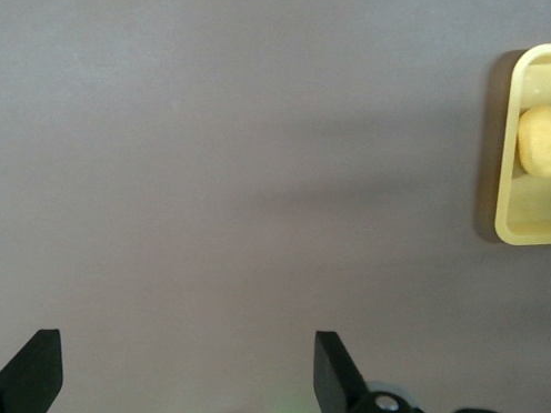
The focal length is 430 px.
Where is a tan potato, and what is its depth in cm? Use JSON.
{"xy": [541, 124], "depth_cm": 53.5}
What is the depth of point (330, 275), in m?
0.619
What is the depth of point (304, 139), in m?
0.574
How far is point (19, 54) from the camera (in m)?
0.556
